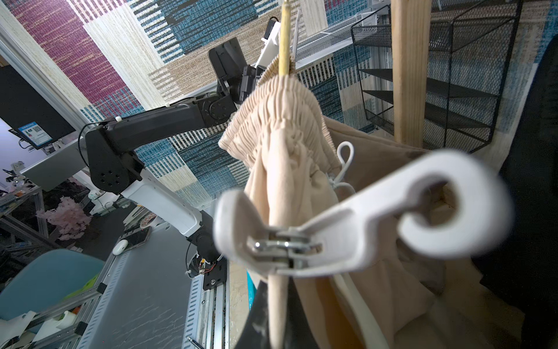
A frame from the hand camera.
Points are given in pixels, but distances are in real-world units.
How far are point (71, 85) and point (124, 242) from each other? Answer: approx. 58.0 centimeters
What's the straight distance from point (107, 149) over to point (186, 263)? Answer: approx. 43.6 centimeters
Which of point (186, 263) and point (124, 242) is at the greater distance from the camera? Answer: point (124, 242)
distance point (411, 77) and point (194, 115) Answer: approx. 39.2 centimeters
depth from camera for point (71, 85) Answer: approx. 60.5 centimeters
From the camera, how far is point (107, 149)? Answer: approx. 38.4 centimeters
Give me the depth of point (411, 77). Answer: approx. 29.0 centimeters
